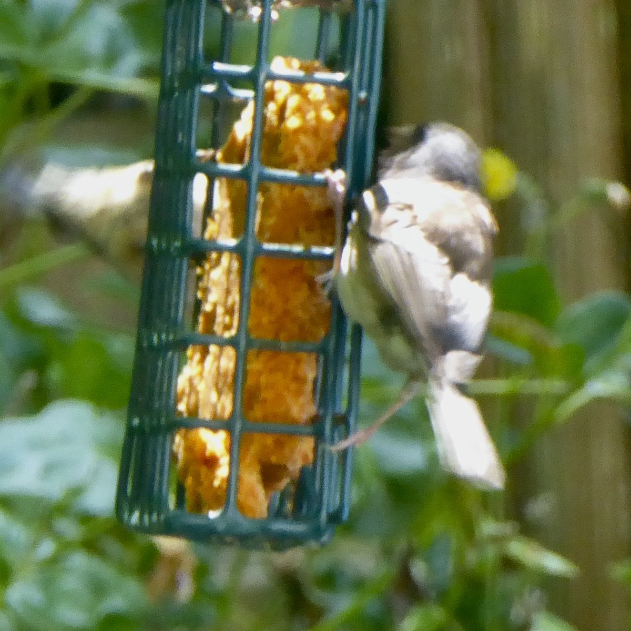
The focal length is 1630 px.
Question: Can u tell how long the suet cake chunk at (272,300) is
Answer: 11.8 cm end to end.

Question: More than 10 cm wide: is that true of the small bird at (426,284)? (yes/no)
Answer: No.

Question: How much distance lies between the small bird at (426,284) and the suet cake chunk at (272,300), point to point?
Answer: Just about 4.1 cm.

